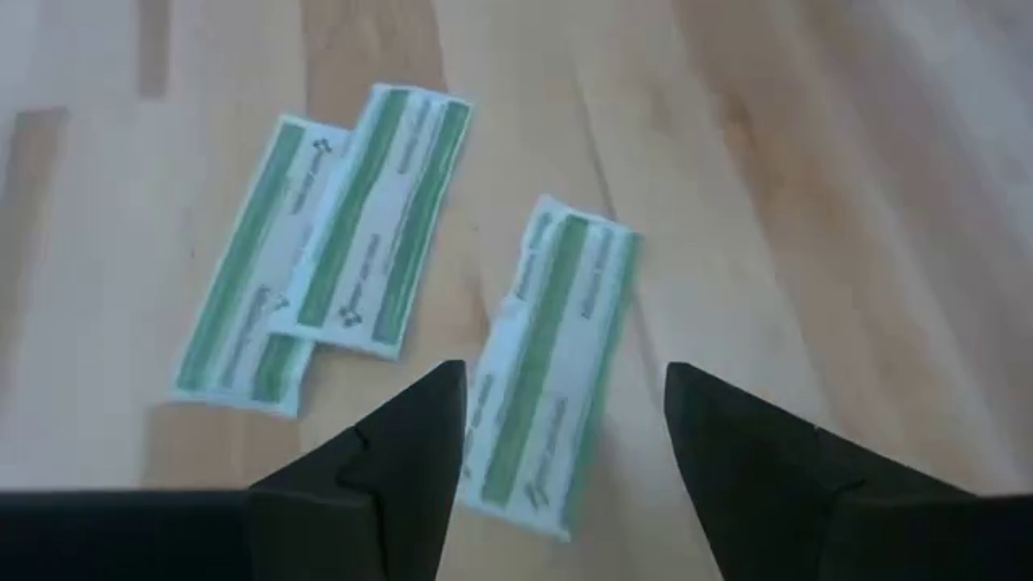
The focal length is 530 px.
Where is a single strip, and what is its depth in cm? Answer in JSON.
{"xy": [547, 363], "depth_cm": 14.3}
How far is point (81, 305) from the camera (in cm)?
14.4
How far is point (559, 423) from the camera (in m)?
0.14
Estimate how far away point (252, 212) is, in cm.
15.6
